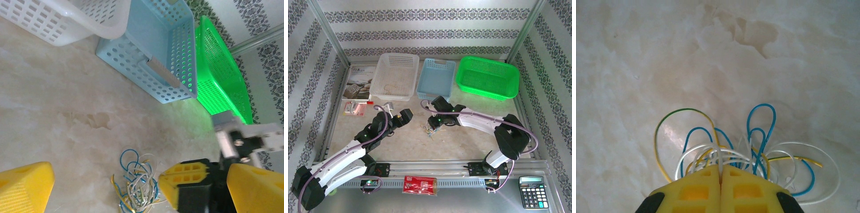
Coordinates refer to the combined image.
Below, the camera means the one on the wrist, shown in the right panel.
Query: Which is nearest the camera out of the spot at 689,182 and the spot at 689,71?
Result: The spot at 689,182
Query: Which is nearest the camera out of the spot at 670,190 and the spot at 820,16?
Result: The spot at 670,190
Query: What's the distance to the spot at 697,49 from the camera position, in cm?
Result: 16.8 cm
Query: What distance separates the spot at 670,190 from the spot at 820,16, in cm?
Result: 16.2 cm
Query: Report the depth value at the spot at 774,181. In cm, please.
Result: 14.5 cm
